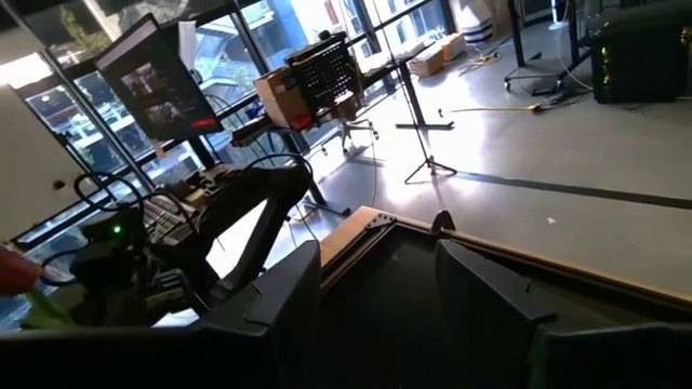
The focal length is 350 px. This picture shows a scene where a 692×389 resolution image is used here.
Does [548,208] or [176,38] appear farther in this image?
[176,38]

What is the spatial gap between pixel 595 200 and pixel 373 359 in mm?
1834

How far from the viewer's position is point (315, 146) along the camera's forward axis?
3.954 m

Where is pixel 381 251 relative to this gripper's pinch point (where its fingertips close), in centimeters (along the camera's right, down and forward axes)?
(5.4, 11.1, 70.3)

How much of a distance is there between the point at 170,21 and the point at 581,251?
145.60 inches

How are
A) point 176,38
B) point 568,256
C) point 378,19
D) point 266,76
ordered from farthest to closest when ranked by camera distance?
point 378,19 → point 176,38 → point 266,76 → point 568,256

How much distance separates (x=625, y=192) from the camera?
1841mm

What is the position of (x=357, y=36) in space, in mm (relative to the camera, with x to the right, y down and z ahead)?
(56, -2078, 4591)

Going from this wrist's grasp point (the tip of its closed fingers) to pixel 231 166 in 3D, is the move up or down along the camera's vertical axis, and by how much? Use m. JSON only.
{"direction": "up", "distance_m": 0.120}

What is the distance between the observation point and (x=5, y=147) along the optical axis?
2.356 metres

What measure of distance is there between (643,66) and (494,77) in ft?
5.656

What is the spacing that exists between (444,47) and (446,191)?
130.65 inches

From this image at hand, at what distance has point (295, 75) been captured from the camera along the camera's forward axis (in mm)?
2319

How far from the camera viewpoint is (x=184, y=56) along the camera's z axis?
2.859 m

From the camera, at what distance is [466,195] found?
238.6 cm

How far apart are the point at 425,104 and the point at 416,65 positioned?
3.858 feet

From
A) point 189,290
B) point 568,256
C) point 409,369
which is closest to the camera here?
point 189,290

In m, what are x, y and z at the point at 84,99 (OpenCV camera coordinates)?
(-2.237, -0.791, 2.902)

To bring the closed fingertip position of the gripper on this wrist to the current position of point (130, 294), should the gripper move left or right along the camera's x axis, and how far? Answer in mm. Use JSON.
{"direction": "left", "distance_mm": 287}

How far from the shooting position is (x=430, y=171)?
9.297 feet

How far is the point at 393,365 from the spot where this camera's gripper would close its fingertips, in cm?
51.5

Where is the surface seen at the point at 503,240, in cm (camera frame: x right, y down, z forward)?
(81.7, 24.8, 190.8)

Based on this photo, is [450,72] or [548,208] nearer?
[548,208]

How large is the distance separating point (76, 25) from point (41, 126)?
105.0 cm

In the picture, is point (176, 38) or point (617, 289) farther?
point (176, 38)

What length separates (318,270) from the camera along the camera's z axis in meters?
0.094

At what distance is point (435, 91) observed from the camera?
172.99 inches
